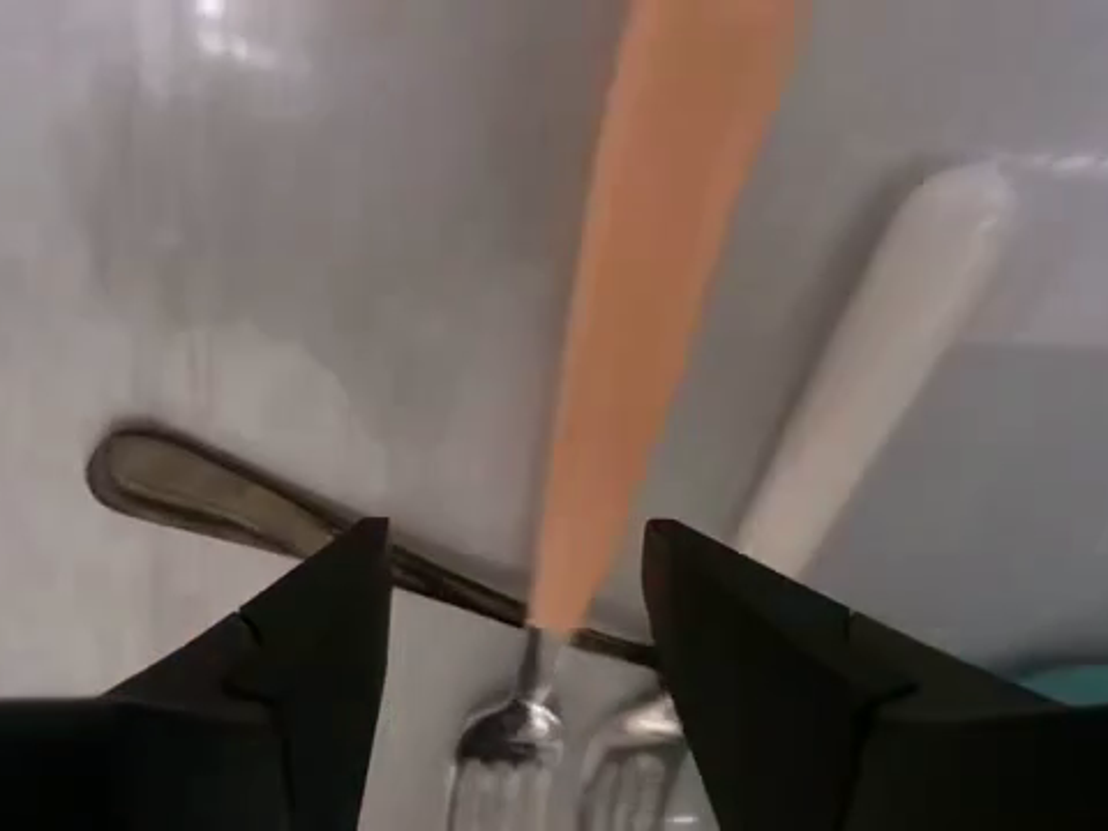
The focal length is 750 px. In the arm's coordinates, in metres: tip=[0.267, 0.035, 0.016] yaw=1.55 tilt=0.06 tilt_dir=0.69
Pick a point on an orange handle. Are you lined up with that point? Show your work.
Orange handle: at (707, 47)
Going straight down, the gripper lands at: (501, 478)
Gap right in the image ≈ 0.024 m
Gap up in the image ≈ 0.068 m
Image right, in the arm's axes = (cos(yaw), sin(yaw)) = (cos(1.55), sin(1.55)) = (0.021, 1.000)
Image up, in the arm's axes = (-sin(yaw), cos(yaw)) = (-1.000, 0.021)
Move = gap right · image right + gap up · image up = 0.024 · (0.021, 1.000) + 0.068 · (-1.000, 0.021) = (-0.067, 0.025) m
New position = tip + move = (0.267, 0.035) + (-0.067, 0.025) = (0.200, 0.060) m
Length of the move = √((-0.067)² + 0.025²) = 0.072 m
Lined up (within 0.02 m)? 0.072 ≥ 0.02, so no
